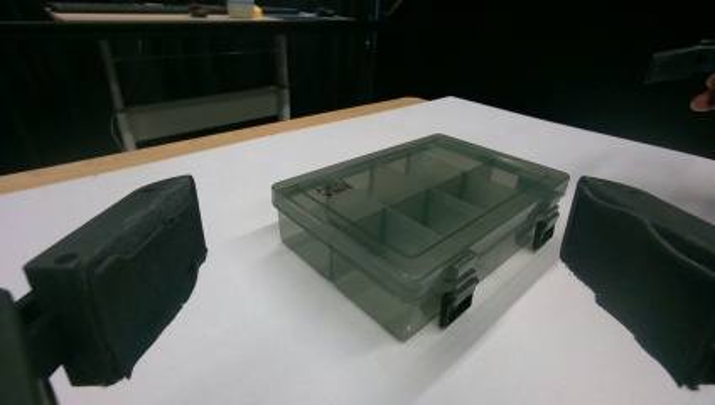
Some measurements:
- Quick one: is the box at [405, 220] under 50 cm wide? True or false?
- True
